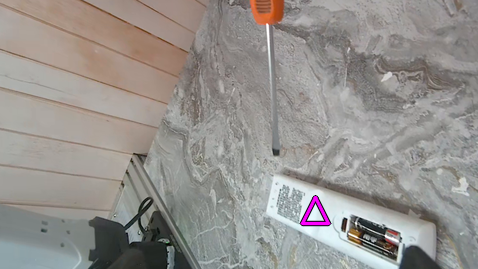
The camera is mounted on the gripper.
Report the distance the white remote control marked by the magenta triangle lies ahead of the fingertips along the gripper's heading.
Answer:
About 15.7 centimetres
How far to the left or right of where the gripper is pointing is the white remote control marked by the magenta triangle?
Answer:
Right: 5.0 centimetres
